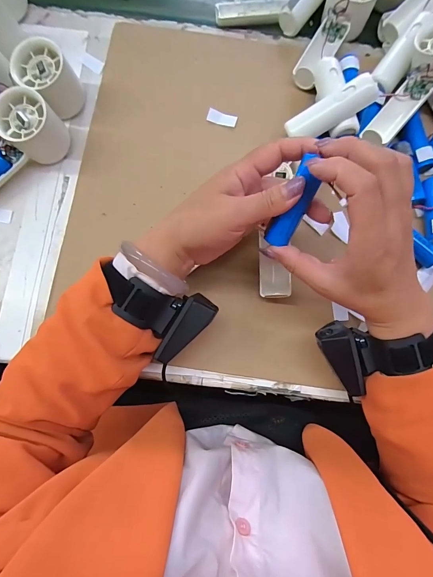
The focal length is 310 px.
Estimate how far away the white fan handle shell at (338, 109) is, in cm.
33.5
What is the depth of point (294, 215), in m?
0.237
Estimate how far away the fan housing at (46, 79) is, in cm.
35.1
